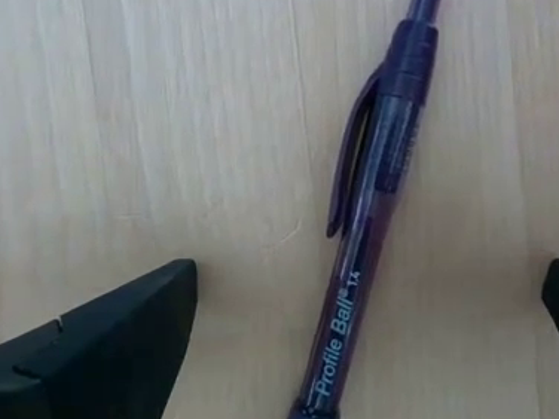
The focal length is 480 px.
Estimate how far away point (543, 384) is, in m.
0.11
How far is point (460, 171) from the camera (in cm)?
10.5
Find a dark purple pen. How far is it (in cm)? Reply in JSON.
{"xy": [364, 213], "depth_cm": 9.8}
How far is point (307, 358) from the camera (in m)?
0.11
